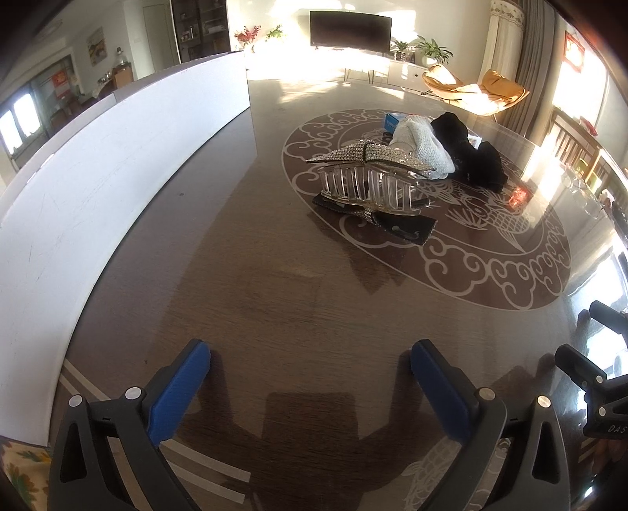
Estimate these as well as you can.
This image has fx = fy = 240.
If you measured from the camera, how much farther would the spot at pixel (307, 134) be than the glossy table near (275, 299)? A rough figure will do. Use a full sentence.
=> Relative to the camera, the spot at pixel (307, 134) is deeper than the glossy table near (275, 299) by 11 cm.
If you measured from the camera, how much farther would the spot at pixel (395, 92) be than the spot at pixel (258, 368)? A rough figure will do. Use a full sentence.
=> Relative to the camera, the spot at pixel (395, 92) is deeper than the spot at pixel (258, 368) by 27 cm.
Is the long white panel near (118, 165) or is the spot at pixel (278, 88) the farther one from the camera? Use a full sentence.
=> Given the long white panel near (118, 165) and the spot at pixel (278, 88), the farther one from the lens is the spot at pixel (278, 88).
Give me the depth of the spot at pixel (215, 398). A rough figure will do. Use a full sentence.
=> The spot at pixel (215, 398) lies at roughly 10 cm from the camera.
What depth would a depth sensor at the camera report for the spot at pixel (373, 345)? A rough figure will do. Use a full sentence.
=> From the viewpoint of this photo, the spot at pixel (373, 345) is 12 cm away.
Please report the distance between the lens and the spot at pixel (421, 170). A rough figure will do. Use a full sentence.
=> In this image, the depth of the spot at pixel (421, 170) is roughly 11 cm.
